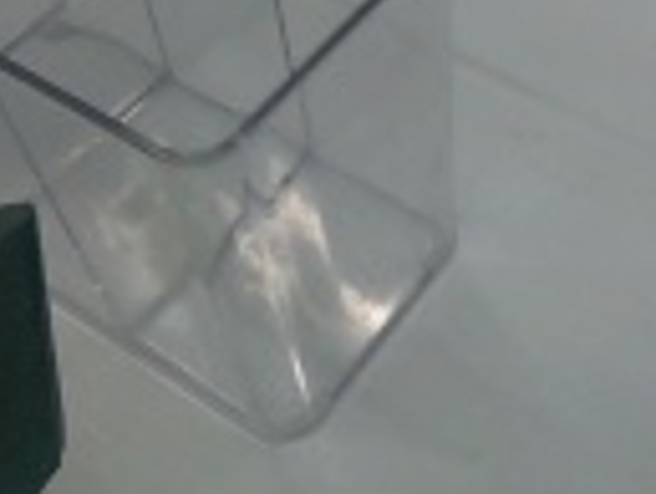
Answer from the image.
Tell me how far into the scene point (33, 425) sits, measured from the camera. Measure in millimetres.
The depth is 88 millimetres.

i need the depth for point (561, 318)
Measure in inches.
8.9 inches.

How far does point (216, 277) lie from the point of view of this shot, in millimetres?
Approximately 172 millimetres.

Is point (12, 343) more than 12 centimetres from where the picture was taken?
no

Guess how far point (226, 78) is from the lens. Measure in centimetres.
Its depth is about 25.5 centimetres.

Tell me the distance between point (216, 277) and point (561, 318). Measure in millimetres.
Close to 85 millimetres.

